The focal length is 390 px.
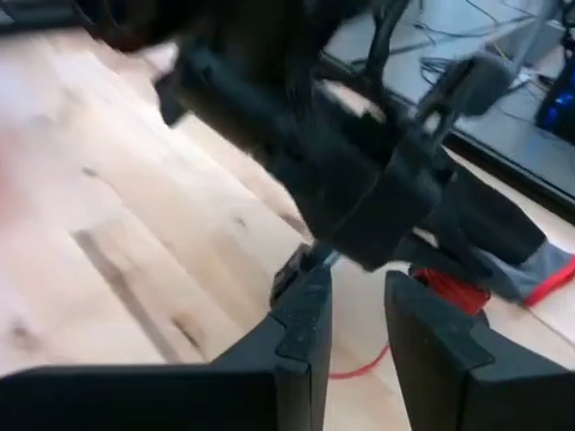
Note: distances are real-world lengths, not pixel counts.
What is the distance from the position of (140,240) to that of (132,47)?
0.475 ft

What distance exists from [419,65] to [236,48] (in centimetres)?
265.8

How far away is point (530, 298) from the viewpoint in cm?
27.3

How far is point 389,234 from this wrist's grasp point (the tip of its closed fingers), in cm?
7.2

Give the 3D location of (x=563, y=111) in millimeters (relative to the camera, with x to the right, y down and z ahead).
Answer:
(1546, -582, 2026)

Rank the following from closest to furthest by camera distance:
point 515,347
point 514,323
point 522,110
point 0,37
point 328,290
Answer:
1. point 515,347
2. point 328,290
3. point 514,323
4. point 0,37
5. point 522,110

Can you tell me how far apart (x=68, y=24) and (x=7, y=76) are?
13.1 cm

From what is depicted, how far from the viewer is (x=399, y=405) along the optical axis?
223mm

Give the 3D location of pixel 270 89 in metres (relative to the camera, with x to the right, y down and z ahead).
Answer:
(-0.007, -0.055, 0.171)

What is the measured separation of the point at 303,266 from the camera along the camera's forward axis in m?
0.242

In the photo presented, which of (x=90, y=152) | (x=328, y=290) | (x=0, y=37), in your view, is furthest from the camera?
(x=0, y=37)

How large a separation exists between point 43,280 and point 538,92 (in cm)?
297.8

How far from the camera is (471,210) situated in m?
0.329

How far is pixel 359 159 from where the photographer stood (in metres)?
0.176

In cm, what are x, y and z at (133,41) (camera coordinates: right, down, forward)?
(-7.0, -8.0, 18.4)

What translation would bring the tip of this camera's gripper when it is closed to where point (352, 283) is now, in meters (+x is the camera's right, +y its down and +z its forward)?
(0.028, 0.031, 0.175)

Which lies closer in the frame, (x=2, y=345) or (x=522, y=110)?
(x=2, y=345)

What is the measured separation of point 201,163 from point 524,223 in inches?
11.40

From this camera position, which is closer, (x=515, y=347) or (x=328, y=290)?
(x=515, y=347)

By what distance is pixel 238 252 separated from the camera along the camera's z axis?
293mm

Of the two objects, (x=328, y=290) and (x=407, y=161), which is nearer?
(x=328, y=290)

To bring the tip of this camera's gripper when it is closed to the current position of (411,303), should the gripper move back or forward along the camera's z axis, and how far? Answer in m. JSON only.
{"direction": "back", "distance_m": 0.027}

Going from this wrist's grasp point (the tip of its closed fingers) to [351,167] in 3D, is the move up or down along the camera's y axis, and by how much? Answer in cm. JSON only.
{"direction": "up", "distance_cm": 4.1}

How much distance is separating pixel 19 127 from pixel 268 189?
228 mm

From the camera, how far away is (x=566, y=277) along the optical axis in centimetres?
28.3

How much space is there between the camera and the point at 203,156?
14.42 inches

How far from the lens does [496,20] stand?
11.025 feet
